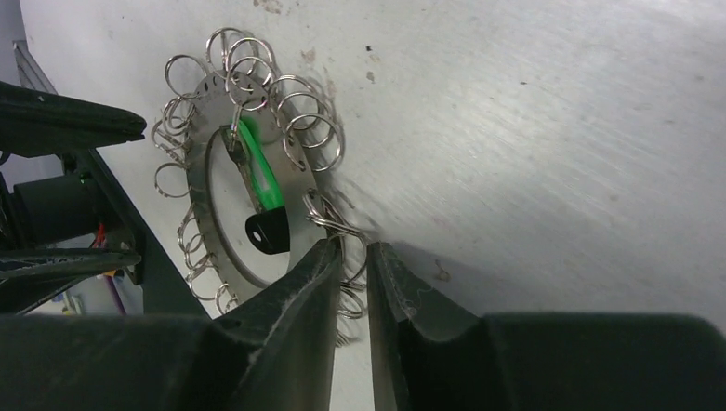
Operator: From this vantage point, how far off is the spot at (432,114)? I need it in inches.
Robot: 4.9 in
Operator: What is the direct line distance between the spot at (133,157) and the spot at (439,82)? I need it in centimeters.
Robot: 29.5 cm
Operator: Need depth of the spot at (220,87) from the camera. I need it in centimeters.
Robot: 19.4 cm
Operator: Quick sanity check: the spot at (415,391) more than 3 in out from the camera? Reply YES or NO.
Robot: NO
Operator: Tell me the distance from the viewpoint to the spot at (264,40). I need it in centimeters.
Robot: 17.1 cm
